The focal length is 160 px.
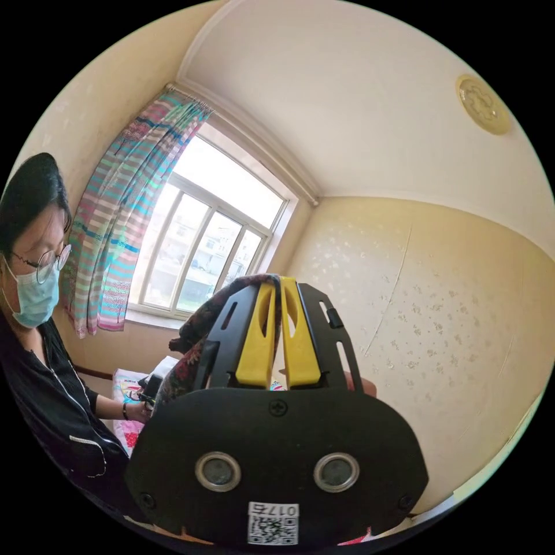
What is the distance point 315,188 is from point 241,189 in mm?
1109

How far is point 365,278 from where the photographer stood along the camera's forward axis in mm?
1544

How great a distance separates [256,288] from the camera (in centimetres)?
10.2

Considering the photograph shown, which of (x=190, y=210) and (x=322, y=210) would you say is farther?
(x=322, y=210)

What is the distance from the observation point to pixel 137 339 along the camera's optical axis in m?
1.235

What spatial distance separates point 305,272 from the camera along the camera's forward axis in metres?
2.098

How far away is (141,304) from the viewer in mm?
1397

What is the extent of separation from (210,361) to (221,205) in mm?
2016

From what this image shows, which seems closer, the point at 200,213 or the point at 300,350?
the point at 300,350

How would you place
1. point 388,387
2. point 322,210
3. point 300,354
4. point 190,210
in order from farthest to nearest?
point 322,210
point 190,210
point 388,387
point 300,354

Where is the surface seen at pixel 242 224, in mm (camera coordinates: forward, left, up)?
(1986, 440, 736)

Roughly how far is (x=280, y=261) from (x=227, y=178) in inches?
50.95

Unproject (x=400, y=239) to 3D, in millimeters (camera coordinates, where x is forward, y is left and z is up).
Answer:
(1349, -1290, 433)

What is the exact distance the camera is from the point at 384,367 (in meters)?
1.160

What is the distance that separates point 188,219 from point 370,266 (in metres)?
2.024

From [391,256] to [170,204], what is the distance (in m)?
2.337

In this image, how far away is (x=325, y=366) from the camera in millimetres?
61

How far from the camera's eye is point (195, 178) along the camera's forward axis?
1.447m

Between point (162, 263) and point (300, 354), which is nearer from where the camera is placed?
point (300, 354)

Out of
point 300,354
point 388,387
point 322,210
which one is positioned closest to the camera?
point 300,354

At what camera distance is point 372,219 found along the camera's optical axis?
63.55 inches

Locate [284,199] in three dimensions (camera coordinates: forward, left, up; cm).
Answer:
(228.2, -11.9, 126.0)

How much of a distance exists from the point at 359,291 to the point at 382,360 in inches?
28.73
